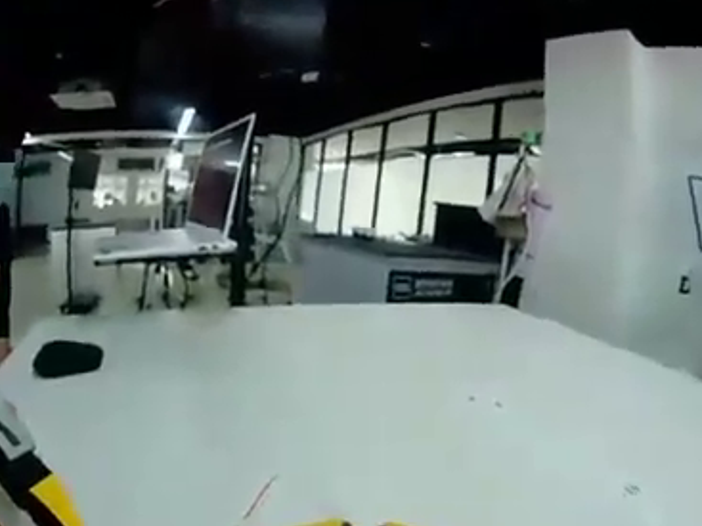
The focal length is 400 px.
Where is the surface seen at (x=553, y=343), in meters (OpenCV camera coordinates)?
(0.461, 0.167, 0.818)

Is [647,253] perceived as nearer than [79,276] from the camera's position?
Yes

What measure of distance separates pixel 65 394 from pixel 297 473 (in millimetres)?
293

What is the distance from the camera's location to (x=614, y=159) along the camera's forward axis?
7.546 ft

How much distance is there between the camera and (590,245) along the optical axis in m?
2.427

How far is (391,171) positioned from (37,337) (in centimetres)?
479.8

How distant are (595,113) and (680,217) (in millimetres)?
957

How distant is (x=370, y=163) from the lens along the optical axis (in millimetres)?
5336

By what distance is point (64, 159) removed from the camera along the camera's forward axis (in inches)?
160.16

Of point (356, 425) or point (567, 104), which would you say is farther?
point (567, 104)

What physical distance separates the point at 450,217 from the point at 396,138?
170.8 cm

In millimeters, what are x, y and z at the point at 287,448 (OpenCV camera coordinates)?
(-58, 166, 333)

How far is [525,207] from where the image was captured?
8.649ft

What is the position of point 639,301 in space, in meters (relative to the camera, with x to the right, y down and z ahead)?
(1.880, 0.160, 2.136)

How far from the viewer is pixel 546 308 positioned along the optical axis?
265.1 cm

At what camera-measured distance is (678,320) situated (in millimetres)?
1924

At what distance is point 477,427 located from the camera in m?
0.407

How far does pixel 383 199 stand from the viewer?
5.087 meters

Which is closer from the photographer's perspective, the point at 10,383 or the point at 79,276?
the point at 10,383

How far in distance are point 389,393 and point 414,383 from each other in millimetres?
55

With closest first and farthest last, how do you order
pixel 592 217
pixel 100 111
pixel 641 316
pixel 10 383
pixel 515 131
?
pixel 10 383 → pixel 641 316 → pixel 592 217 → pixel 515 131 → pixel 100 111

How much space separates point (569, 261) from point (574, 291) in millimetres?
219

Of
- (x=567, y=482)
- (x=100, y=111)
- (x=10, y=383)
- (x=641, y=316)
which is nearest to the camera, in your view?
(x=567, y=482)
